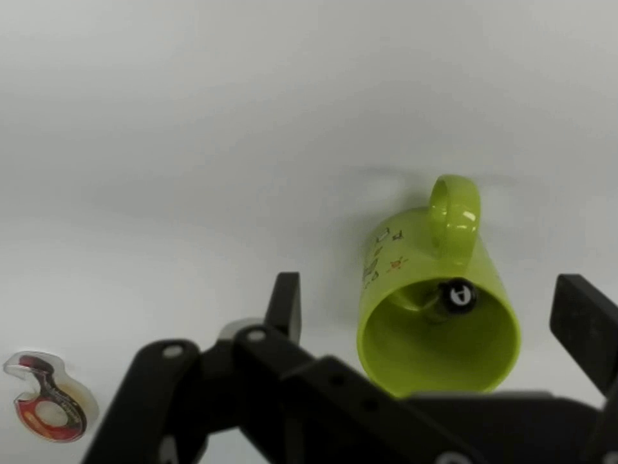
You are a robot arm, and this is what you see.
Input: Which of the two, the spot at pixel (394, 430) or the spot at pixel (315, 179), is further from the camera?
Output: the spot at pixel (315, 179)
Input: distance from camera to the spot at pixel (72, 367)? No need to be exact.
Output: roughly 42 centimeters
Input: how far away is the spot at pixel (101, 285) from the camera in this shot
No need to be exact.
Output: roughly 38 centimeters
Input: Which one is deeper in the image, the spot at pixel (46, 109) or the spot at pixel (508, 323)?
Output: the spot at pixel (46, 109)
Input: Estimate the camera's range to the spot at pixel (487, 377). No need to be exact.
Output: roughly 25 centimeters
